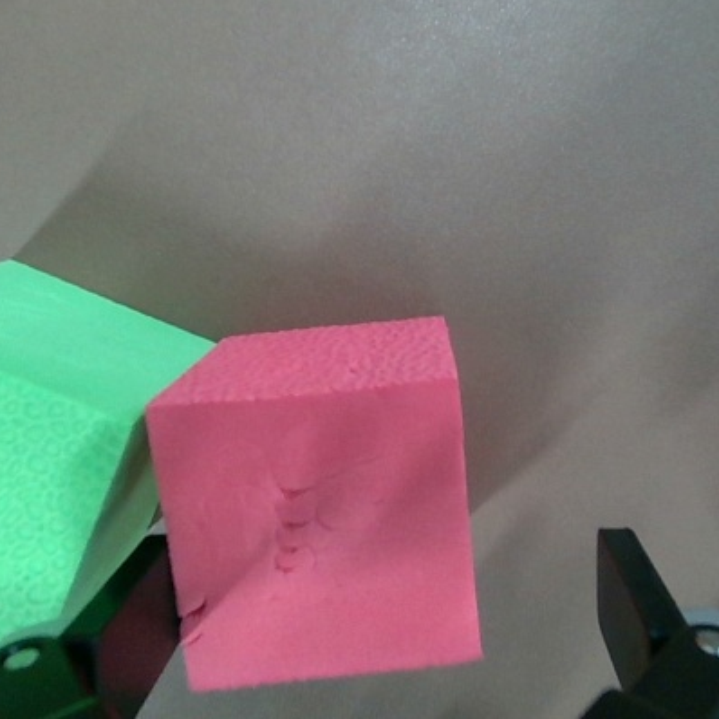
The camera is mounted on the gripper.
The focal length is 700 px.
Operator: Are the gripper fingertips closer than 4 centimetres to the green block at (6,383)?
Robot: no
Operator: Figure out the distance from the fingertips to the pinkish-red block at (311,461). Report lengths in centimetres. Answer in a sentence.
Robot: The pinkish-red block at (311,461) lies roughly 4.2 centimetres from the fingertips.
